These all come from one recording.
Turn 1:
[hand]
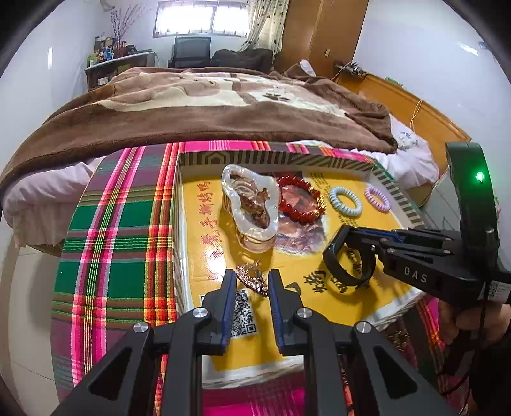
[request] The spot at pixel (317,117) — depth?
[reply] approximately 69.8 cm
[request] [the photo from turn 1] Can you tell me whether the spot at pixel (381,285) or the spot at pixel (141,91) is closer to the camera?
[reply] the spot at pixel (381,285)
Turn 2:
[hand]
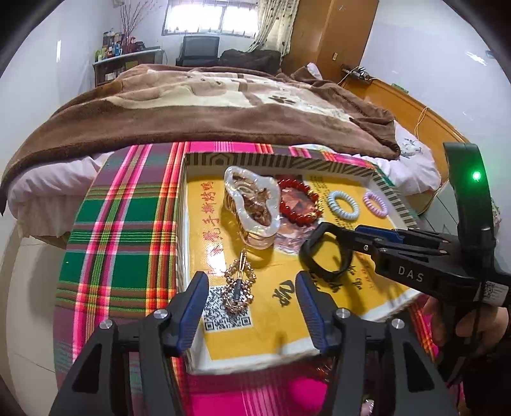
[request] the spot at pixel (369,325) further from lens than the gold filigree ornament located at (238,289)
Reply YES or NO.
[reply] NO
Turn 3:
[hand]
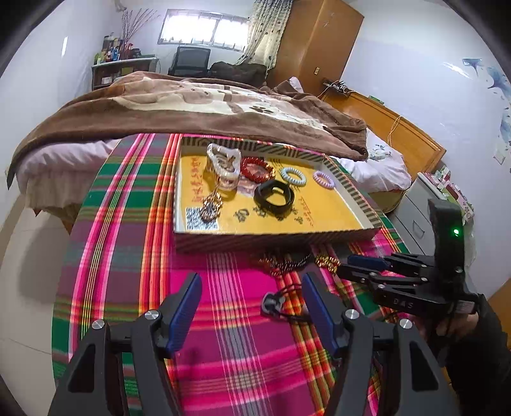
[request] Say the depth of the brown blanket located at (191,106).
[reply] approximately 68.7 cm
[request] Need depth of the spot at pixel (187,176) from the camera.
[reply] approximately 29.1 cm
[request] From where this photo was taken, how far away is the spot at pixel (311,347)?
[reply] approximately 16.1 cm
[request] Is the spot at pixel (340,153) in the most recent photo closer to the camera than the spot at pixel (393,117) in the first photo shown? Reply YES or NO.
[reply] YES
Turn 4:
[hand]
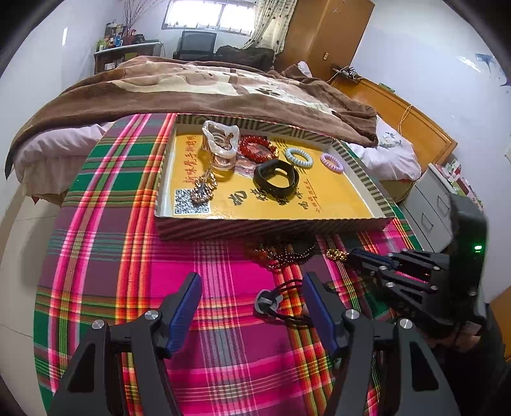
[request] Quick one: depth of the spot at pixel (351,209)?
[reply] approximately 28.1 cm
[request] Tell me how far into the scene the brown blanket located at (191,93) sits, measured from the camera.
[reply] approximately 57.4 cm
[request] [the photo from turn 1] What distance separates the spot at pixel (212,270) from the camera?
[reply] approximately 16.1 cm
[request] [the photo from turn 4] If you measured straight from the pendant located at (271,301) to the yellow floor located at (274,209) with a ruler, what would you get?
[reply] approximately 11.3 cm
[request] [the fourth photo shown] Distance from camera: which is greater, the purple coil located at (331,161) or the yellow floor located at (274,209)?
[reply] the purple coil
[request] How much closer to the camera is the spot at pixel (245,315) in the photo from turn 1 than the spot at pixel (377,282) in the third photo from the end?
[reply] 5.0 cm
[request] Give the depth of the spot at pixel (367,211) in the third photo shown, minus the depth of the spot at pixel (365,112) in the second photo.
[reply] -68.9 cm
